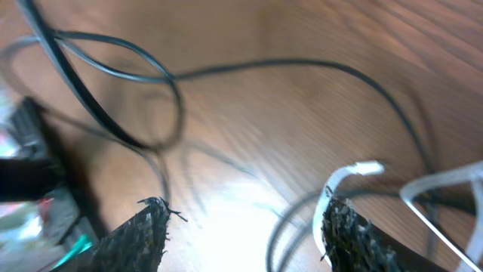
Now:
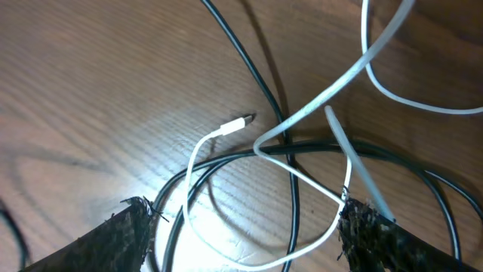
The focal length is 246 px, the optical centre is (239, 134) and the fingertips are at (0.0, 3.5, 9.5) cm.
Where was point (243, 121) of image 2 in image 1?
[376, 163]
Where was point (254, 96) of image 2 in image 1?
[395, 148]
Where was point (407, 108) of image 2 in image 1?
out of view
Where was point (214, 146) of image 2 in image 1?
[350, 181]
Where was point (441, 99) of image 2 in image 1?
out of view
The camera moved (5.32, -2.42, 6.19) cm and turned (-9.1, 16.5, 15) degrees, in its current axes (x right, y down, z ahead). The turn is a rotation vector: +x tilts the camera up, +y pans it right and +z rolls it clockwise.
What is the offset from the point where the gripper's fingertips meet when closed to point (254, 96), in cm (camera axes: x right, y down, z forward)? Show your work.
Match in image 1: (395, 148)
Lens distortion: small
Corrected for the turn = (395, 148) rotated by (9.1, -16.5, -15) degrees = (305, 82)
Shift in x = 305 − 254 = 51 px
Pixels from centre = 305 − 239 = 66 px
Depth = (focal length × move right − pixels from centre × move ahead) ÷ shift = (246 × 5.32 − 66 × 6.19) ÷ 51 = (1308.72 − 408.54) ÷ 51 = 900.18 ÷ 51 = 17.7 cm
Right of the camera = (x − centre x) × depth ÷ focal length = (254 − 239) × 17.7 ÷ 246 = 1.1 cm
Down from the camera = (y − centre y) × depth ÷ focal length = (96 − 134) × 17.7 ÷ 246 = -2.7 cm
From the fingertips = (right, down, depth) − fingertips = (1.1, -2.7, 17.7) − (0.0, 3.5, 9.5) = (1.1, -6.2, 8.2) cm
Would closing now pinch that exact spot? no
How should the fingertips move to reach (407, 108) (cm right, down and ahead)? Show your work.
Match in image 1: out of view, so can't triangulate
Depth by eye ≈ 16.7 cm
Right of the camera ≈ 11.6 cm
Down from the camera ≈ -1.8 cm
From the fingertips = (right, down, depth) − fingertips = (11.6, -1.8, 16.7) − (0.0, 3.5, 9.5) = (11.6, -5.3, 7.2) cm
Would closing now pinch that exact spot? no
